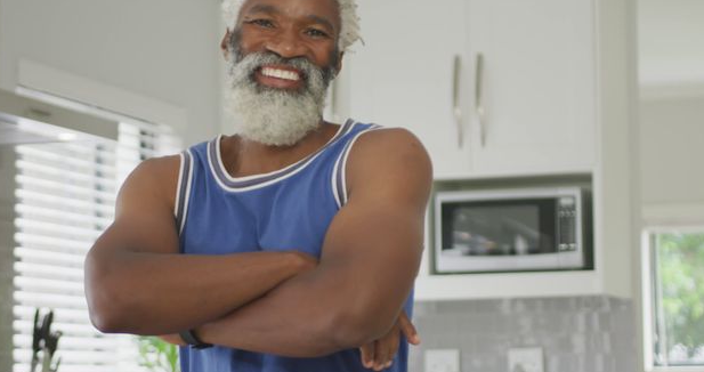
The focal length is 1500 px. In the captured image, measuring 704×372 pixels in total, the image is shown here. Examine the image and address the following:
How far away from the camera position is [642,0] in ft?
20.5

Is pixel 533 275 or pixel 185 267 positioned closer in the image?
pixel 185 267

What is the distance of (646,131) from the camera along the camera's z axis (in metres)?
8.26

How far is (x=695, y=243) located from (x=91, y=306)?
24.1 ft

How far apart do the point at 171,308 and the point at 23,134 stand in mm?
2352

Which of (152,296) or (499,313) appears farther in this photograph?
(499,313)

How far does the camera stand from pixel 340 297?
4.72 ft

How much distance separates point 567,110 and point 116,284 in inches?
146

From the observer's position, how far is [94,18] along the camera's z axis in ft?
15.3

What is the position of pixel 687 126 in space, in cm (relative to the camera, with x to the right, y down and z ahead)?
(183, -33, 818)

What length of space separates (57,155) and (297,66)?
10.1 feet

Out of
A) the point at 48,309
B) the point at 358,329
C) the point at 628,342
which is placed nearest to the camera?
the point at 358,329

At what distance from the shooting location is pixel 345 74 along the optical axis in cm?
538

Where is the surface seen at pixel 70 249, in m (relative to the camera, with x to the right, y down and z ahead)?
(-0.86, 0.19, 4.59)

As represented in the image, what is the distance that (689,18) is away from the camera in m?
6.59

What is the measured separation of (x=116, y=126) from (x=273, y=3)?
238 cm

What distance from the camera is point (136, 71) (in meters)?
4.91

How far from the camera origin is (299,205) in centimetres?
154

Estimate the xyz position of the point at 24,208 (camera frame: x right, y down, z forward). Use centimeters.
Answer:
(-95, 6, 436)

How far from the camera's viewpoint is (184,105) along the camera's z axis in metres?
5.21

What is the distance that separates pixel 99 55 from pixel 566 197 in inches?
64.0

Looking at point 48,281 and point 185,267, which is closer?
point 185,267

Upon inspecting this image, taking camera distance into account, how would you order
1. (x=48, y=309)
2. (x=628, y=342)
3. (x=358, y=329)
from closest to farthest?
1. (x=358, y=329)
2. (x=48, y=309)
3. (x=628, y=342)
